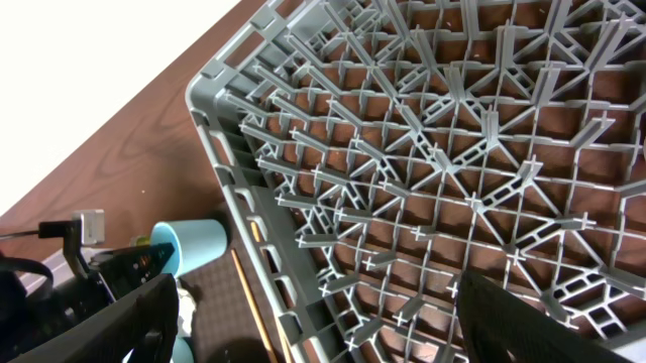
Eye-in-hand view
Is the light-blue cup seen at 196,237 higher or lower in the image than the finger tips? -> higher
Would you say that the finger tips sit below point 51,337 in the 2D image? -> no
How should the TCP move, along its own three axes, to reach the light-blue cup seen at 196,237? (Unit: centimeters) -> left by 16.9 centimetres / down by 18.4 centimetres / forward by 29.7 centimetres
